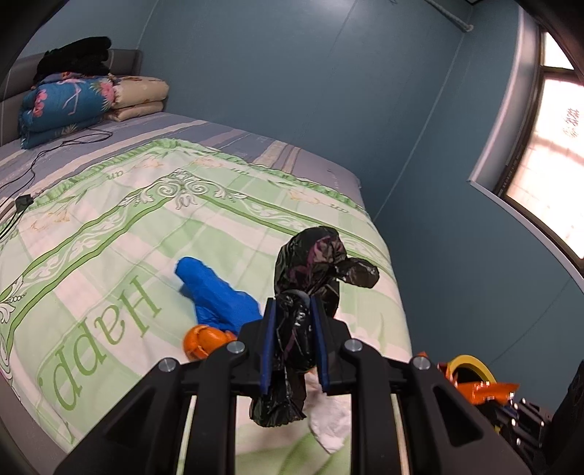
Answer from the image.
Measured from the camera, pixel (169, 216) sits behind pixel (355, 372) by 367 millimeters.
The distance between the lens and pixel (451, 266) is 749 millimeters.
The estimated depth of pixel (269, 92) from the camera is 1364 millimeters.
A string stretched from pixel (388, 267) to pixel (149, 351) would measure 558 millimeters.
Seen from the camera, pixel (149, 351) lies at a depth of 214 millimeters.
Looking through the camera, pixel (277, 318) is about 98 millimeters away.
